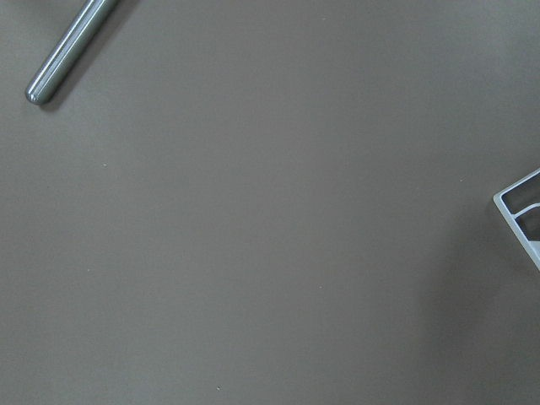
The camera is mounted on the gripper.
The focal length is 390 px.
how far away is the surface at (202, 131) from the camera in this shot
a. 68.8 centimetres
b. 27.3 centimetres
c. 17.2 centimetres
d. 43.3 centimetres
=> d
In this picture, how far from the camera is the surface at (137, 330)?
a. 219.1 centimetres
b. 72.5 centimetres
c. 41.7 centimetres
d. 126.0 centimetres
=> c
Looking at this photo, what's the depth of the surface at (298, 35)?
a. 123.5 centimetres
b. 61.8 centimetres
c. 43.8 centimetres
d. 87.4 centimetres
=> c
How far apart are the surface at (202, 131) and the surface at (391, 130) in real space, point to point?
a. 20.6 centimetres
b. 13.9 centimetres
=> a
The surface at (5, 48) to the surface at (137, 330), how far?
a. 103.9 centimetres
b. 61.0 centimetres
c. 35.8 centimetres
d. 21.0 centimetres
=> c
Say the depth of the surface at (423, 40).
a. 73.4 centimetres
b. 25.2 centimetres
c. 14.7 centimetres
d. 43.0 centimetres
=> d
